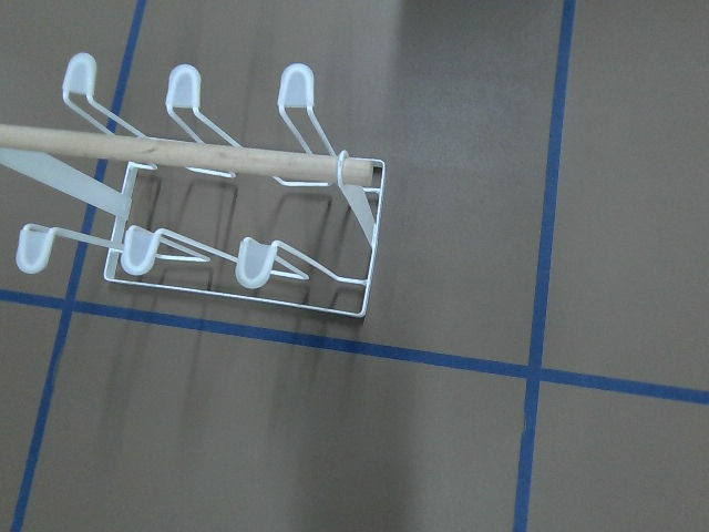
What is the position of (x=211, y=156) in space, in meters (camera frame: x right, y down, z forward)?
(-0.076, -0.057, 0.270)

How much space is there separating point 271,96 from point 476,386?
30.6cm

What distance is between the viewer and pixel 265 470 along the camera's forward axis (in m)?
0.409

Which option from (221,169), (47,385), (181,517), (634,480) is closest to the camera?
(221,169)

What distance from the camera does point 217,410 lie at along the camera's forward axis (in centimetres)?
42.1

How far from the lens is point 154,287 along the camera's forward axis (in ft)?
1.464

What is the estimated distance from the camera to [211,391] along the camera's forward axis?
425 mm

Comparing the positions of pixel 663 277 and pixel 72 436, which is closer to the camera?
pixel 663 277

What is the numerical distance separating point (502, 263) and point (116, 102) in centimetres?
38.2

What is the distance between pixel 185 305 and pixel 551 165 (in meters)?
0.330

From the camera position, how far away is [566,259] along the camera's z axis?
409mm

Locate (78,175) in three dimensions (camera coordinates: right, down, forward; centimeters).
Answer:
(-20.9, -6.7, 38.6)

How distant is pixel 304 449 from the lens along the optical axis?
40.8 centimetres

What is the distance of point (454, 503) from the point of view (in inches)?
15.26

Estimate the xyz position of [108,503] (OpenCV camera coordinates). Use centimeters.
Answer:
(-20.3, 19.6, 41.9)

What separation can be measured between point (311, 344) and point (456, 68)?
0.269 metres

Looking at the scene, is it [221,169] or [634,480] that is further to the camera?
[634,480]

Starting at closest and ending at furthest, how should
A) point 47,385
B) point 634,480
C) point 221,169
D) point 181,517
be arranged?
1. point 221,169
2. point 634,480
3. point 181,517
4. point 47,385

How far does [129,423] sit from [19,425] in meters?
0.101

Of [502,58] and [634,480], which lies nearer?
[634,480]

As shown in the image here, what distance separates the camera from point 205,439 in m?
0.418

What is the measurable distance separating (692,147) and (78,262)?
53.2cm

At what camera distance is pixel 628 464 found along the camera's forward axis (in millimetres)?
378
